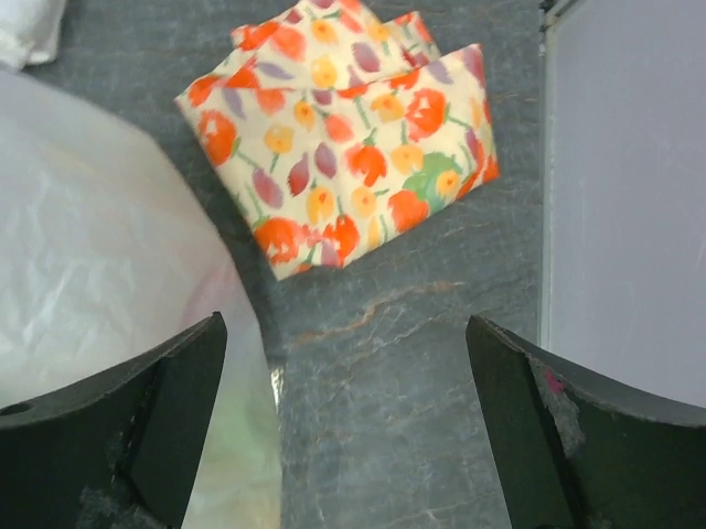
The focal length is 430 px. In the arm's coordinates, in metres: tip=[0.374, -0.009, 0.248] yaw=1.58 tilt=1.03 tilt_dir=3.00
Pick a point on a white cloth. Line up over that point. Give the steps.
White cloth: at (30, 22)
Going straight down, the gripper lands at: (283, 328)
Gap right in the image ≈ -0.196 m
Gap up in the image ≈ 0.228 m
Image right, in the arm's axes = (cos(yaw), sin(yaw)) = (cos(1.58), sin(1.58)) = (-0.009, 1.000)
Image up, in the arm's axes = (-sin(yaw), cos(yaw)) = (-1.000, -0.009)
Move = gap right × image right + gap up × image up = -0.196 × (-0.009, 1.000) + 0.228 × (-1.000, -0.009) = (-0.226, -0.198) m
New position = tip + move = (0.374, -0.009) + (-0.226, -0.198) = (0.148, -0.207) m
Length of the move = √((-0.226)² + (-0.198)²) = 0.300 m
Already lined up (within 0.02 m)? 0.300 ≥ 0.02, so no
